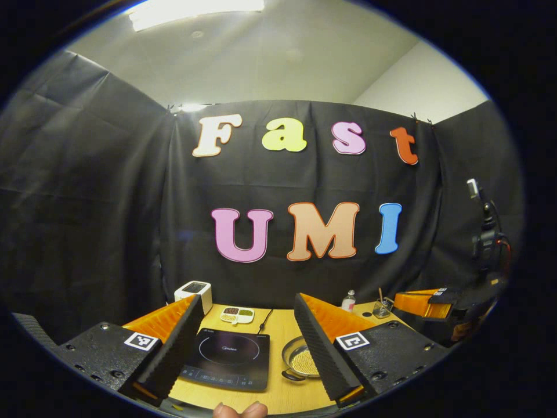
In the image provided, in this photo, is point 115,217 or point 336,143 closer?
point 115,217

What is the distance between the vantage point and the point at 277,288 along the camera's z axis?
84.2 centimetres

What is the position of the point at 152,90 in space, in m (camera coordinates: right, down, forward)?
(-1.708, -2.004, 1.684)

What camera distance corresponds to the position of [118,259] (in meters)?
0.552

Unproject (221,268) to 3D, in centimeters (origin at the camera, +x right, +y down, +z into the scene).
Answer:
(-27.7, 34.2, 85.7)

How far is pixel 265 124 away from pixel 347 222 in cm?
72.0

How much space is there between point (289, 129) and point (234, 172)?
1.288 feet

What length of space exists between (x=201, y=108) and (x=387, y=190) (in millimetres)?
1254

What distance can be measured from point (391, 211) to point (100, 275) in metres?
1.389

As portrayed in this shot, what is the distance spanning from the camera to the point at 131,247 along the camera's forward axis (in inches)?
25.57

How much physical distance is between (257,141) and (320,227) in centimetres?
58.6

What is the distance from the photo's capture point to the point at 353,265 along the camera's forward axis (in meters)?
0.838

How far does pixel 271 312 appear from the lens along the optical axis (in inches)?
30.78

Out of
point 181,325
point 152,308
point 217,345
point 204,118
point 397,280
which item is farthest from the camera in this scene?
point 204,118

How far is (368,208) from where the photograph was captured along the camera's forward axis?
844 millimetres

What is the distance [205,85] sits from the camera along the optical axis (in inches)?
72.37

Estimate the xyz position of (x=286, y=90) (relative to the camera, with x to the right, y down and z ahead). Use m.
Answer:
(0.196, -1.832, 2.068)

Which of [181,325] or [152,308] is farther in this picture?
[152,308]

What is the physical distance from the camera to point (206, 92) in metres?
1.990

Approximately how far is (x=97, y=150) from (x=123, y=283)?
27.08 inches

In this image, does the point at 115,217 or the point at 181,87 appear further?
the point at 181,87

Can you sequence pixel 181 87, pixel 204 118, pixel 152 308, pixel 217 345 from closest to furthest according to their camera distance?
pixel 217 345 → pixel 152 308 → pixel 204 118 → pixel 181 87

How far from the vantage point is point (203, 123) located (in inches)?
37.91
